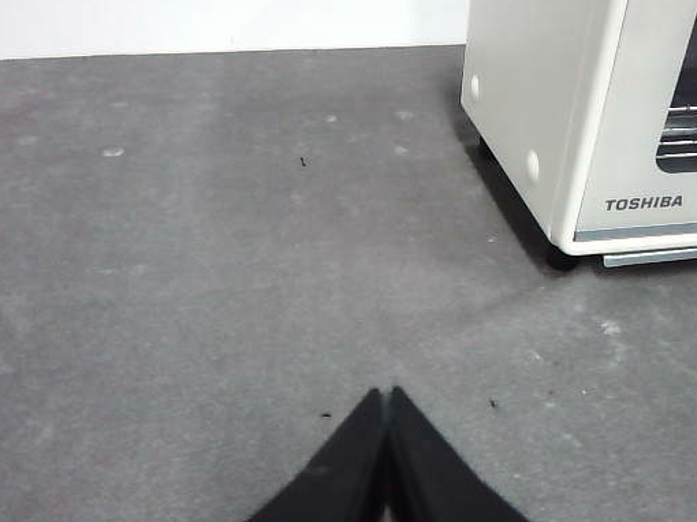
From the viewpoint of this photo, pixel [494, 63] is 398 mm away.
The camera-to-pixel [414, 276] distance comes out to 354 mm.
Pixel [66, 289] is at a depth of 350 mm.
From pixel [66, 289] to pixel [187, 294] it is 66 mm.
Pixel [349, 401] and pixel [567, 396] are 99 mm apart.
